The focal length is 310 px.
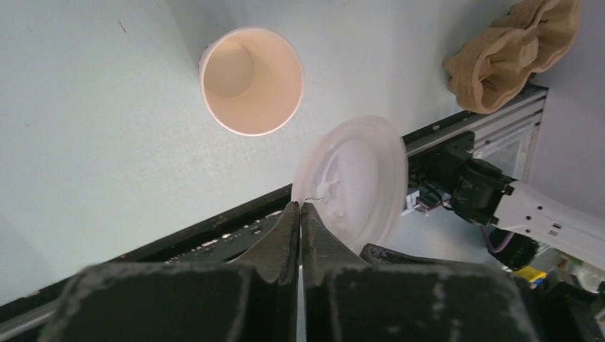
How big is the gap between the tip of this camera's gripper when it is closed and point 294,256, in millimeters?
64

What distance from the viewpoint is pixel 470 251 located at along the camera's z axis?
2.489 feet

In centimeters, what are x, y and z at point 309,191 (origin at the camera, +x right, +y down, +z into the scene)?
(0.3, 1.0, 16.1)

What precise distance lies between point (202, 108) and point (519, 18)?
46.3 centimetres

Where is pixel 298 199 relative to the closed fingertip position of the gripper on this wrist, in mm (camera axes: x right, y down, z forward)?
(-1, -3, 14)

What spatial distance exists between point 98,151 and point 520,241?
0.81 metres

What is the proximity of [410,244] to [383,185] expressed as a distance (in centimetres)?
49.7

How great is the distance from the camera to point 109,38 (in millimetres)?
286

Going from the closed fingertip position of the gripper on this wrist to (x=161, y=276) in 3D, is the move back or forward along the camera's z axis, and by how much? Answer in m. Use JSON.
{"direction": "back", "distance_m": 0.116}

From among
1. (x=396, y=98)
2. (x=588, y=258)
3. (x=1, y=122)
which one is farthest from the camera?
(x=396, y=98)

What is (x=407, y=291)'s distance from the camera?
0.03 metres

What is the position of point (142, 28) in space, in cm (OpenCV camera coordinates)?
(-15.6, -13.9, 29.4)

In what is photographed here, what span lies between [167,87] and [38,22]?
0.363 feet

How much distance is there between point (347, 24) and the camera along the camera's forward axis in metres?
0.38

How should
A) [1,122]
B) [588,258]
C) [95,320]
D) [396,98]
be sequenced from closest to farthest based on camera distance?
[95,320]
[1,122]
[588,258]
[396,98]

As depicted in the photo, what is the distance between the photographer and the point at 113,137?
0.32m

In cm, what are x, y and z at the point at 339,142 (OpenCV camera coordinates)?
(1.9, -1.6, 16.3)

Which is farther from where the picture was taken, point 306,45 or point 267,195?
point 267,195

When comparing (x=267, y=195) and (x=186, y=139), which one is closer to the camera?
(x=186, y=139)

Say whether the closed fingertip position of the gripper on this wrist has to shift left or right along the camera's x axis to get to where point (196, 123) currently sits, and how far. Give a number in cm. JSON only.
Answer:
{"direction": "left", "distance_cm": 12.2}

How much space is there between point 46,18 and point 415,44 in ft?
1.40

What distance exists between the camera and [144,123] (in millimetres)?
328

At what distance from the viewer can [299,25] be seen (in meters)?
0.36

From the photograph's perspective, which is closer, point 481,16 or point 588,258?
point 588,258

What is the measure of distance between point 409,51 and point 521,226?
285 mm

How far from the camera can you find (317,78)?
39.5 centimetres

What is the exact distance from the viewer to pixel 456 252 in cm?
73.3
